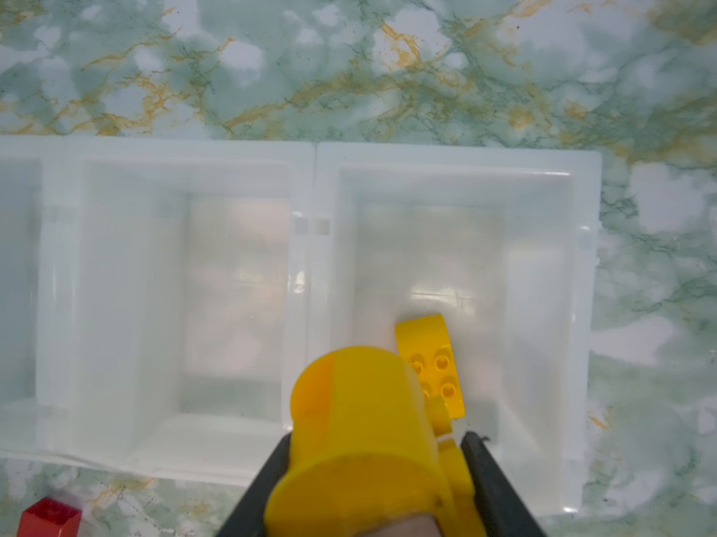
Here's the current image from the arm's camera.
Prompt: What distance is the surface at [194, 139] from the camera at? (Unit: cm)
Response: About 23.4 centimeters from the camera.

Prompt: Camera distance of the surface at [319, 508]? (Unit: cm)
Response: It's 6.1 centimeters away.

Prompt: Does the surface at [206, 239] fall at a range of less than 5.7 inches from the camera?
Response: No.

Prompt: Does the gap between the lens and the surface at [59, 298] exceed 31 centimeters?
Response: No.

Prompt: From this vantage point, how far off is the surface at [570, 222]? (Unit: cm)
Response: Around 13.4 centimeters.

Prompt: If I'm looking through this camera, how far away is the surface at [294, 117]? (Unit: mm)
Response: Its depth is about 225 millimeters.

